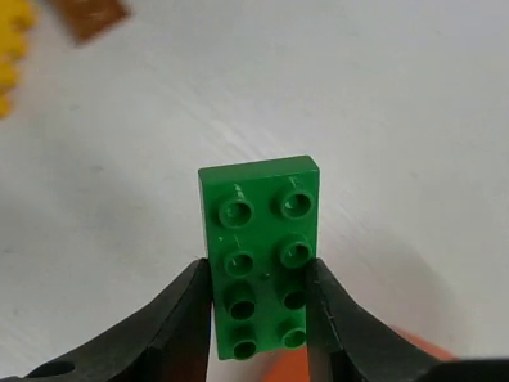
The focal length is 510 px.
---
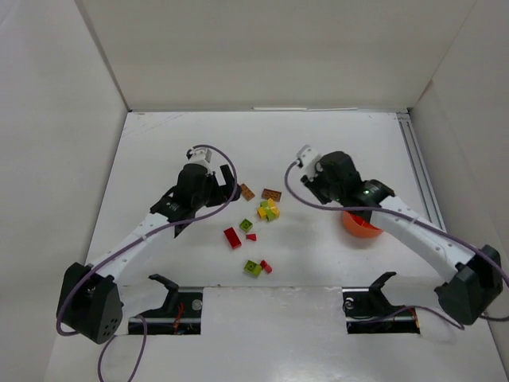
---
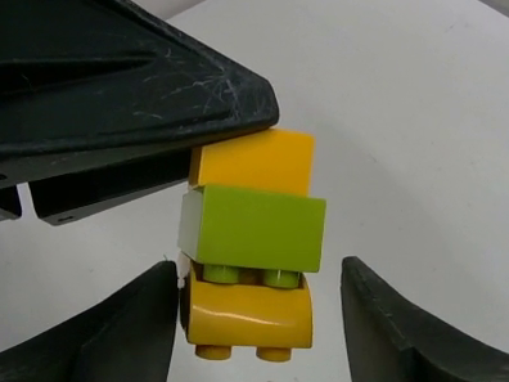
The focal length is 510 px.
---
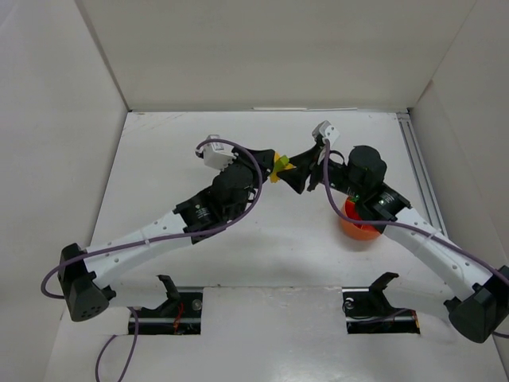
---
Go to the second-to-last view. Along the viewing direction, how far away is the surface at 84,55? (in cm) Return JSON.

{"answer_cm": 12.8}

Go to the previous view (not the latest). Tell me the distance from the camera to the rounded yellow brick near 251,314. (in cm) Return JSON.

{"answer_cm": 12.3}

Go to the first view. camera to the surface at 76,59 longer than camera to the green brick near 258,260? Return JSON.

{"answer": true}

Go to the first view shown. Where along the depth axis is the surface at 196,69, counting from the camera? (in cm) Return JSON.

{"answer_cm": 29.6}

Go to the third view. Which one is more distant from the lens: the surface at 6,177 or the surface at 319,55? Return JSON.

{"answer": "surface at 319,55"}

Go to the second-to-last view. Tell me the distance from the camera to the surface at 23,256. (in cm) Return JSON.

{"answer_cm": 54.8}

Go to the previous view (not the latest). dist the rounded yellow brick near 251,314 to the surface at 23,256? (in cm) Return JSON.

{"answer_cm": 49.3}

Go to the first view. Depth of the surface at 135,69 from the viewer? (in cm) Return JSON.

{"answer_cm": 28.7}

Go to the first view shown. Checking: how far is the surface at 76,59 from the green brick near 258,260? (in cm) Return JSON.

{"answer_cm": 18.9}

